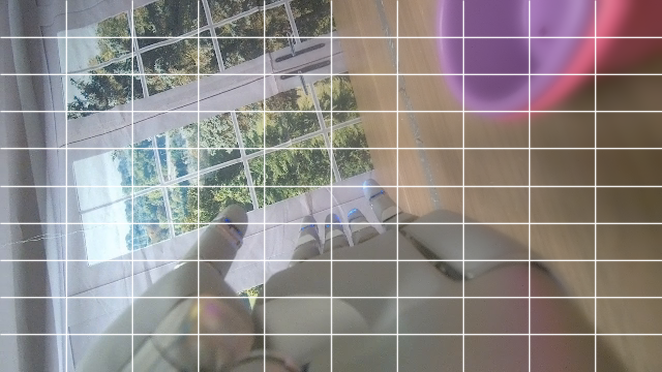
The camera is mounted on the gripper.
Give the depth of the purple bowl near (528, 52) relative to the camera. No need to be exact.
Seen from the camera, the purple bowl near (528, 52) lies at a depth of 0.10 metres.
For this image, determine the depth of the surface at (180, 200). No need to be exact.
Relative to the camera, the surface at (180, 200) sits at a depth of 0.53 metres.
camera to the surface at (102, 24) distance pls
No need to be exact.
The scene depth at the surface at (102, 24) is 0.60 metres.
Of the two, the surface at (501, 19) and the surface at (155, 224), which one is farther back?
Depth comparison of the surface at (501, 19) and the surface at (155, 224): the farther is the surface at (155, 224).
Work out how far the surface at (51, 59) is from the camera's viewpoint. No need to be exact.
Seen from the camera, the surface at (51, 59) lies at a depth of 0.59 metres.
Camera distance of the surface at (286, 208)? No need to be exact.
The camera sees the surface at (286, 208) at a depth of 0.52 metres.
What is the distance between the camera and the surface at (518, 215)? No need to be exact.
Looking through the camera, the surface at (518, 215) is about 0.15 metres away.
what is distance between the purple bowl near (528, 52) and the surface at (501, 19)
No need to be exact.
The direct distance between the purple bowl near (528, 52) and the surface at (501, 19) works out to 0.02 metres.
